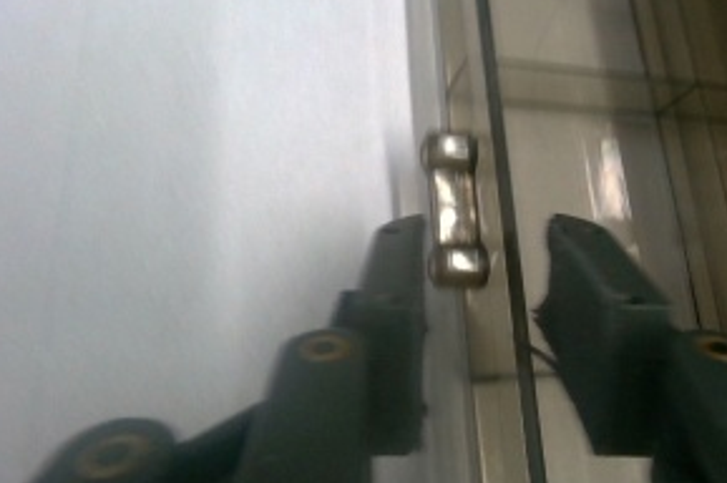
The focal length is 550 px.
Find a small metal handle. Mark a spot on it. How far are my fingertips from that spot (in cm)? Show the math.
Where the fingertips would meet: at (482, 262), depth ~ 11.2 cm
Small metal handle: at (456, 210), depth ~ 9.8 cm
Ahead = object depth - fingertip depth = 9.8 - 11.2 = -1.4 cm
Right of the fingertips ~ -0.6 cm
Down from the fingertips ~ -1.0 cm
Total distance = sqrt(ahead**2 + right**2 + down**2) = sqrt((-1.4)**2 + (-0.6)**2 + (-1.0)**2) = 1.8 cm
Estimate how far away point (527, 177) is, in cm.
13.6
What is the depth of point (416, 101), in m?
0.14
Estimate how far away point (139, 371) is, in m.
0.10
